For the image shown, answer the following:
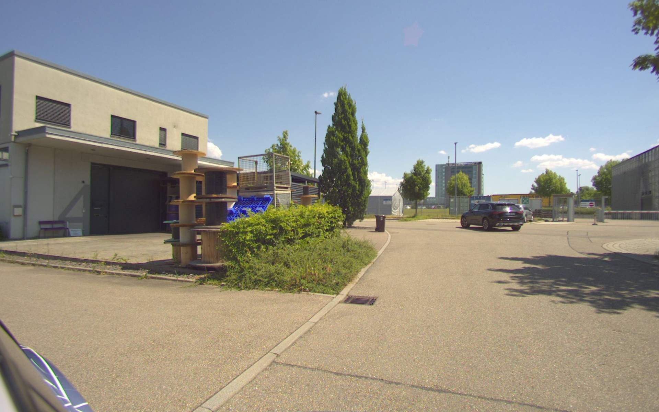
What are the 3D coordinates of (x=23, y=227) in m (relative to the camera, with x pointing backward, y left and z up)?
(-17.22, 15.12, -1.11)

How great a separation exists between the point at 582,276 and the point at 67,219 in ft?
74.9

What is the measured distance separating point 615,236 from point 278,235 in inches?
572

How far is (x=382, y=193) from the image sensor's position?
53.6 m

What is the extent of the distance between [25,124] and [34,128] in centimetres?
225

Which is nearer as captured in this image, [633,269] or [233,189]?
[633,269]

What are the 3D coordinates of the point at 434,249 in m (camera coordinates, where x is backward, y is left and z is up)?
(-11.21, -3.59, -1.40)

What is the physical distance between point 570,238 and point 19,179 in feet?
82.3

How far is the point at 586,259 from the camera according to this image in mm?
8451

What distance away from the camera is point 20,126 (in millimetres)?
17050

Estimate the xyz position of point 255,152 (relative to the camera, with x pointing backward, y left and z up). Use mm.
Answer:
(-9329, 1864, 1371)

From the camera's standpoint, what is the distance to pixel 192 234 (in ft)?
27.9

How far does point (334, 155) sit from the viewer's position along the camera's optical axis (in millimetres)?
22537

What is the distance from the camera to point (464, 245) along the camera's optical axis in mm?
11858

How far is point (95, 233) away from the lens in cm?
2056

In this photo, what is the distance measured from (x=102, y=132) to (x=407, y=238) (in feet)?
61.6

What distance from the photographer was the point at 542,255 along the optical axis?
30.3ft

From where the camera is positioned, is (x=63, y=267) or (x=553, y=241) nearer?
(x=63, y=267)

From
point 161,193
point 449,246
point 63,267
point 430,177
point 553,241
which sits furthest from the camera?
point 430,177

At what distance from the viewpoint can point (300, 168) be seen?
30.1 meters

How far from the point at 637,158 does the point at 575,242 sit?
172ft

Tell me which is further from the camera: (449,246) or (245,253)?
(449,246)

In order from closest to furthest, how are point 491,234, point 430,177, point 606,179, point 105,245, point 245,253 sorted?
point 245,253, point 105,245, point 491,234, point 430,177, point 606,179
